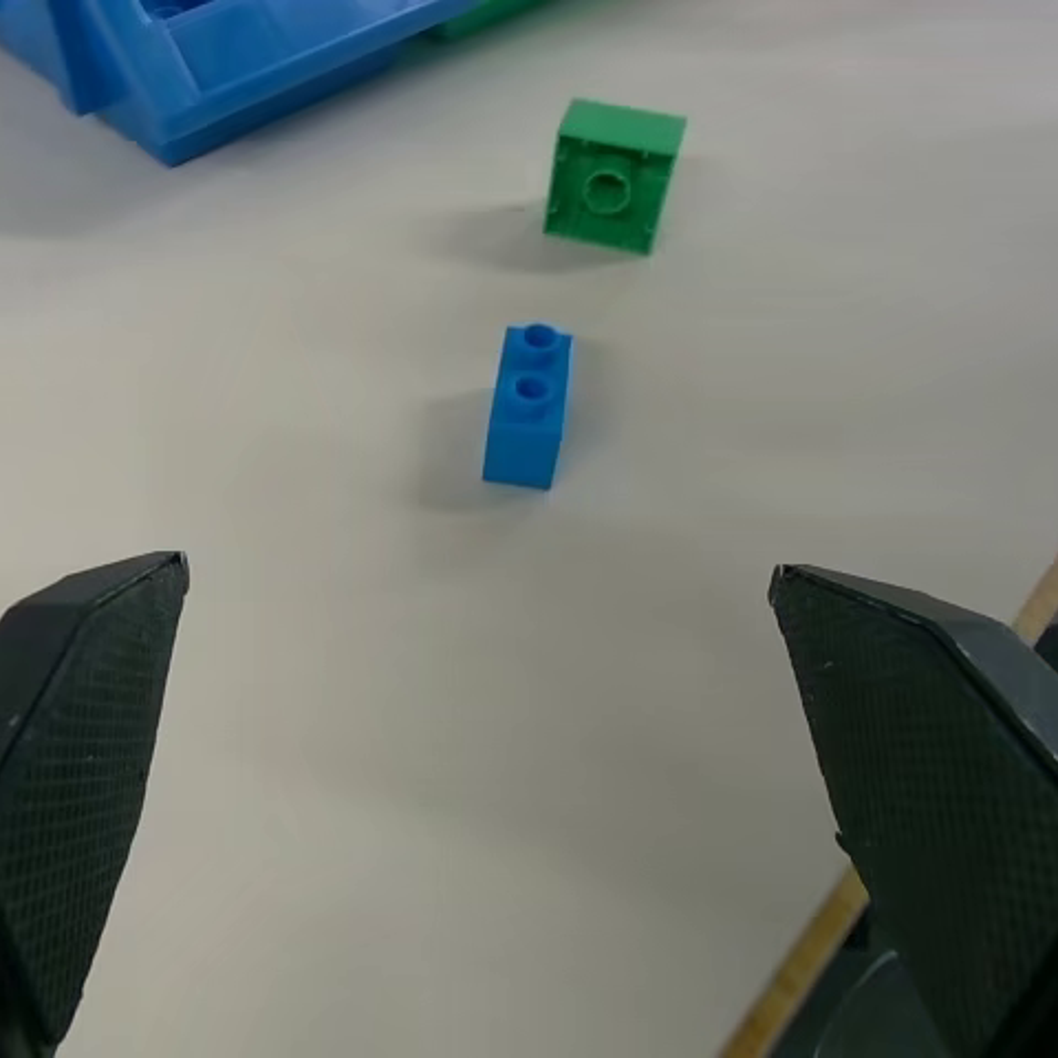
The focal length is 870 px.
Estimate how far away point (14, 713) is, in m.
0.063
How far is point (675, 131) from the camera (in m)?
0.229
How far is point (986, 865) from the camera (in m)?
0.065
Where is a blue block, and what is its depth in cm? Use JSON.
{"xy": [527, 402], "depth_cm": 18.1}
